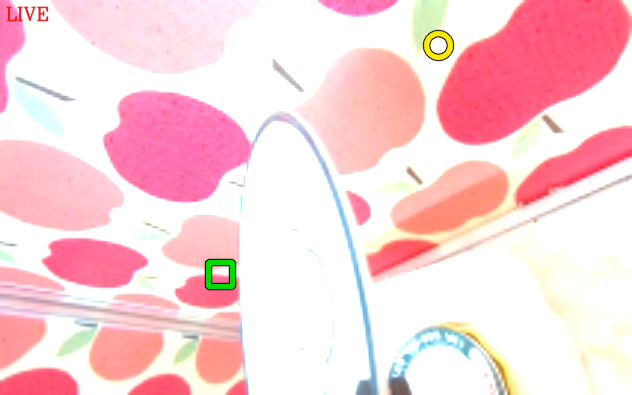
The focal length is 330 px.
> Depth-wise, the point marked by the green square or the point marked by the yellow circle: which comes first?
The point marked by the yellow circle.
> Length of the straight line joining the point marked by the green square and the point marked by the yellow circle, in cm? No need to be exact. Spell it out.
Fifty-five centimetres.
